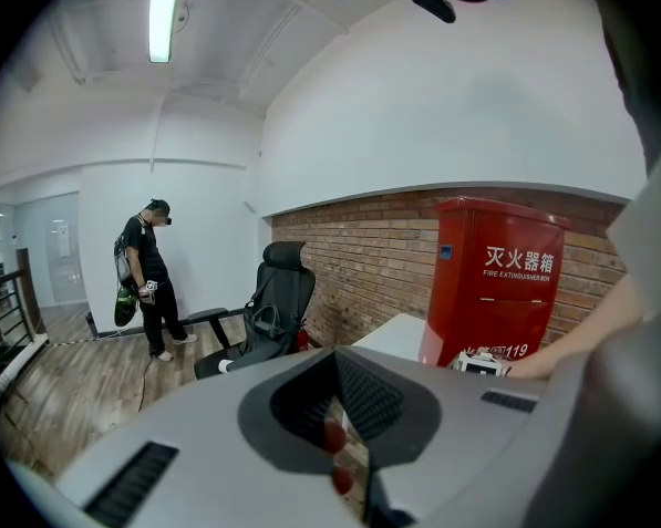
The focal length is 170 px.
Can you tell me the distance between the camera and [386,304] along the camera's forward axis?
40.56 inches

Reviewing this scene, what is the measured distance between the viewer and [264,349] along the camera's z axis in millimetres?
633

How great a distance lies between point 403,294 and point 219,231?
2.297 meters

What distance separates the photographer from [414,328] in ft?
2.471

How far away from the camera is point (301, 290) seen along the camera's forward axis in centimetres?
89.4

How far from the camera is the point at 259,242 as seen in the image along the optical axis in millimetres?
2331

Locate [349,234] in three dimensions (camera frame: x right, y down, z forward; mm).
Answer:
(140, -224, 1228)

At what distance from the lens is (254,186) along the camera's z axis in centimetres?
223.0

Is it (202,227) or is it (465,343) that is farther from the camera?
(202,227)

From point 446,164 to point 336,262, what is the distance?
101.1 cm

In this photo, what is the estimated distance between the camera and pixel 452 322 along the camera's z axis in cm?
32.9

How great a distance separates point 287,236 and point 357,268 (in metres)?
1.137

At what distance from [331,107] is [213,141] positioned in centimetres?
182.1

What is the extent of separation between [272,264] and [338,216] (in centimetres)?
62.7

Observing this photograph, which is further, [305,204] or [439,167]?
[305,204]

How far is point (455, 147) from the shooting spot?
1.716ft

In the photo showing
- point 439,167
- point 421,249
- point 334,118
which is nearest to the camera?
point 439,167

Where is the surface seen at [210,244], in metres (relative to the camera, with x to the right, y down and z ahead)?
(-1.595, -0.266, 1.949)

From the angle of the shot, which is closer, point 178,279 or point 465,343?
point 465,343

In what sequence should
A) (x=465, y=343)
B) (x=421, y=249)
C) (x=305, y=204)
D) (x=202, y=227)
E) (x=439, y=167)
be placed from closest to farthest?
(x=465, y=343) → (x=439, y=167) → (x=421, y=249) → (x=305, y=204) → (x=202, y=227)

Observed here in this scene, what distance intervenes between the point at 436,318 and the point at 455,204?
30.7 centimetres

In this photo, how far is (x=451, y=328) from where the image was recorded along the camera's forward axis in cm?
33.1

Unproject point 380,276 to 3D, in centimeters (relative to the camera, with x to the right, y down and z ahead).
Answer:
(32.2, 7.9, 105.4)
